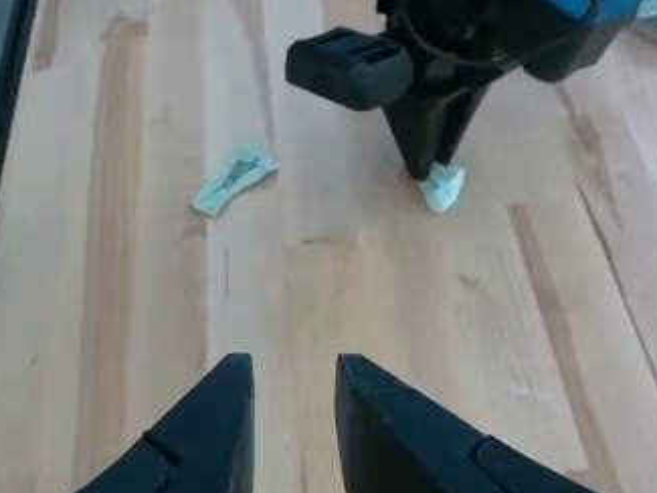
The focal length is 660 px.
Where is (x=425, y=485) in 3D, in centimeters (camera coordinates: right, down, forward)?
(1.0, 2.6, 7.1)

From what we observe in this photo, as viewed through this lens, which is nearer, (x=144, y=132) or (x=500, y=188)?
(x=500, y=188)

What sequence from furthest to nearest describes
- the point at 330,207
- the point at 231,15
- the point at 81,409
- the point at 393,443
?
the point at 231,15
the point at 330,207
the point at 81,409
the point at 393,443

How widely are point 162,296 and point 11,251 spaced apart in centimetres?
10.7

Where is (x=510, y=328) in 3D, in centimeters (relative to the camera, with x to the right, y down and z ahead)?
(9.4, 4.3, 35.7)

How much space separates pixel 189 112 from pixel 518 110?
21.8 centimetres

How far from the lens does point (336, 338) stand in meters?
0.355

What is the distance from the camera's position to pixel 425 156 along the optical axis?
38.4 cm

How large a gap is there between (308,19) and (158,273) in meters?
0.241

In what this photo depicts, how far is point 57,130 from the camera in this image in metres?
0.447

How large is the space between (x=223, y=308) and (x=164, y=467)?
304 mm

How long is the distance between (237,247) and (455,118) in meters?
0.145

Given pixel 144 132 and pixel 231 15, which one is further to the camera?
pixel 231 15

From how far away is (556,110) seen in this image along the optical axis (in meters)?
0.445

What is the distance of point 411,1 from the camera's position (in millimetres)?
333

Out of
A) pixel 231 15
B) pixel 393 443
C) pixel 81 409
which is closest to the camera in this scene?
pixel 393 443

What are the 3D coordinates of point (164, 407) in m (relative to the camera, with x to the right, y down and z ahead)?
(-0.086, 0.084, 0.333)

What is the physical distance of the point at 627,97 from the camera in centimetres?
44.9

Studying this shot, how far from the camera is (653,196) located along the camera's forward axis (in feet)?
1.328

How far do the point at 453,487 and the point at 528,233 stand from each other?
0.342 m

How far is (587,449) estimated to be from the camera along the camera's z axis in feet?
1.053

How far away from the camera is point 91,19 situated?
1.691 ft

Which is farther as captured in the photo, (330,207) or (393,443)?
(330,207)
